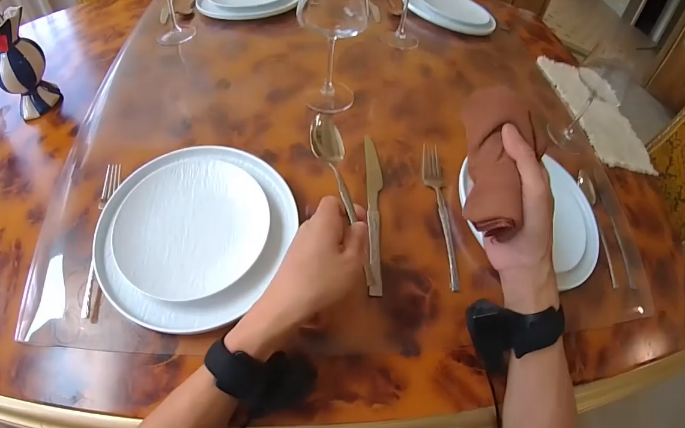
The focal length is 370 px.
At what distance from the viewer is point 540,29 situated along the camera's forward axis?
948 millimetres

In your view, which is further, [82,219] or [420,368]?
[82,219]

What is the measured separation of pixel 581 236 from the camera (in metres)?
0.43

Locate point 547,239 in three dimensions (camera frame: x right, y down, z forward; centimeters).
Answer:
(17.1, 1.5, 27.4)

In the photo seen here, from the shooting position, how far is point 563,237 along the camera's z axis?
414 millimetres

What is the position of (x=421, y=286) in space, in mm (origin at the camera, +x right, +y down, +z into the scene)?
(87, 76, 390)

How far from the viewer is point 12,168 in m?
0.41

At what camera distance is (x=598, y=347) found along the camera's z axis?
1.227 feet

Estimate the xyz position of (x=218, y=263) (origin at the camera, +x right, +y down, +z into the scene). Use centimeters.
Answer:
(-12.2, 4.7, 34.8)

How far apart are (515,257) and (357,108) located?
333 mm

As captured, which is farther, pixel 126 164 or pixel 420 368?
pixel 126 164

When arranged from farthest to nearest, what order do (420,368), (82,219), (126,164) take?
(126,164), (82,219), (420,368)

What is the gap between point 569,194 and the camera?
461 mm

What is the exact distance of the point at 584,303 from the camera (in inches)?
15.71

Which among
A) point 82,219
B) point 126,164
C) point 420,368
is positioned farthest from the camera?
point 126,164

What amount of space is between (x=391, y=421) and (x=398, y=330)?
0.303 feet

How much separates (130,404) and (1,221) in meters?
0.35

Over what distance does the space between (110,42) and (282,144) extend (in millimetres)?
506

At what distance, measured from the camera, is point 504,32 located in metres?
0.83

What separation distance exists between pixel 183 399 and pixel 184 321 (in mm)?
103

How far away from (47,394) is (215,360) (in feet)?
0.78

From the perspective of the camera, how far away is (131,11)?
69.2cm

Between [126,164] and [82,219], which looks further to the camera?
[126,164]
